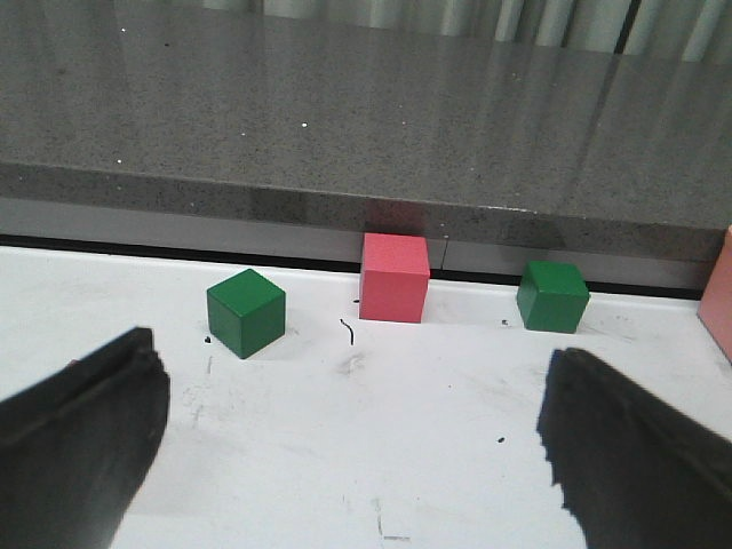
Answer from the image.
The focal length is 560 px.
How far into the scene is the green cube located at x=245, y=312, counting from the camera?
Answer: 17.8 in
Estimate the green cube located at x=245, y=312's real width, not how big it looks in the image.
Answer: 3.0 in
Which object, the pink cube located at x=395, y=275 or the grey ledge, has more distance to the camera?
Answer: the grey ledge
